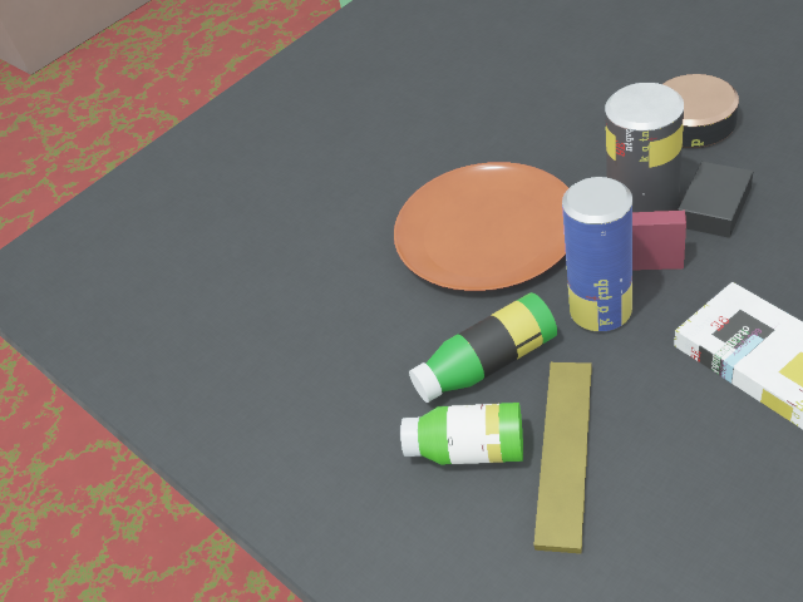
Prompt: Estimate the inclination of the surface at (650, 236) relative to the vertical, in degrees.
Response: 0°

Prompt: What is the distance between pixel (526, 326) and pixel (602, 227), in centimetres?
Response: 11.1 centimetres

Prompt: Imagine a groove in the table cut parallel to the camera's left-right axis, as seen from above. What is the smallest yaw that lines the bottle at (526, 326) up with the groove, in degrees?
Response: 30°

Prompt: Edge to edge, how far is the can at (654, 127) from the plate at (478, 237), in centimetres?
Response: 2.8 centimetres

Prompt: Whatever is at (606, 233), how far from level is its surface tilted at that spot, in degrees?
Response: 90°

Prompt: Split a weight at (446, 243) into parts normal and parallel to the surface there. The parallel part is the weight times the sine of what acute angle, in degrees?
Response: 0°

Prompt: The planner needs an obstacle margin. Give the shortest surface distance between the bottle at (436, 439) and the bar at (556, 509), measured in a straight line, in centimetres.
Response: 1.4 centimetres

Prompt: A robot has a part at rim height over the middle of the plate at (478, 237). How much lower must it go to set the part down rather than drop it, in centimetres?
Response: 1.2 centimetres

